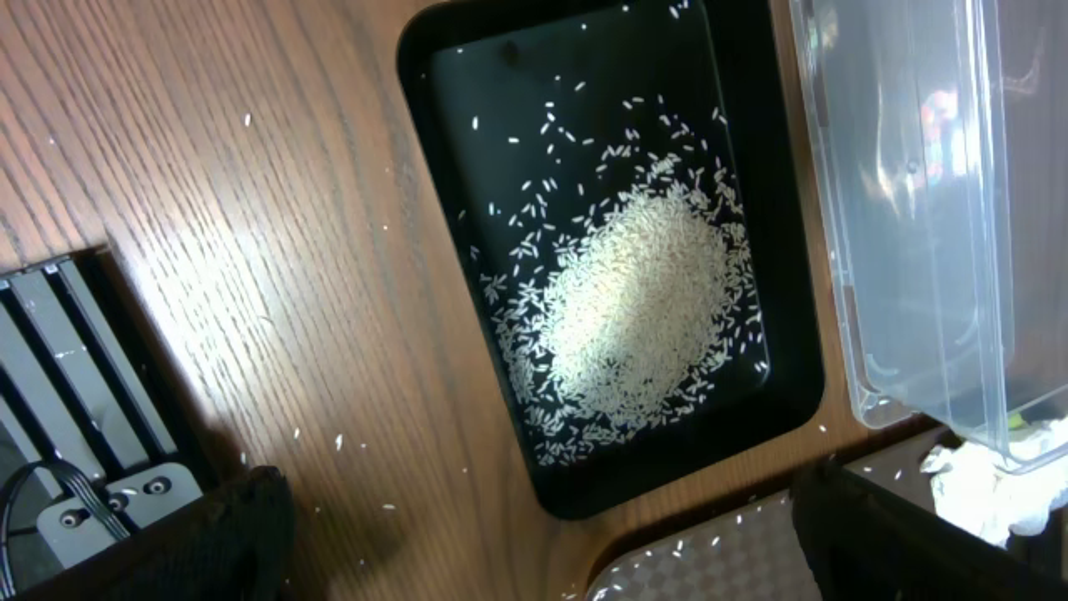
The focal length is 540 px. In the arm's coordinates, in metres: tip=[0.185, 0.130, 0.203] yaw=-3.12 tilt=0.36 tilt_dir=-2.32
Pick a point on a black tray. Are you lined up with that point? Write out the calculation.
Black tray: pixel (488, 50)
Spot straight below the gripper: (436, 287)
Gap right in the picture ~ 0.029 m
Gap up in the picture ~ 0.123 m
Picture right, in the arm's axes = (cos(yaw), sin(yaw)) = (cos(-3.12), sin(-3.12)) = (-1.000, -0.022)
Picture up, in the arm's axes = (-sin(yaw), cos(yaw)) = (0.022, -1.000)
Move = gap right * picture right + gap up * picture up = 0.029 * (-1.000, -0.022) + 0.123 * (0.022, -1.000) = (-0.026, -0.124) m
Target = tip + move = (0.185, 0.130) + (-0.026, -0.124) = (0.159, 0.006) m
Distance to move = sqrt((-0.026)**2 + (-0.124)**2) = 0.127 m
Lined up (within 0.02 m)? 0.127 >= 0.02, so no
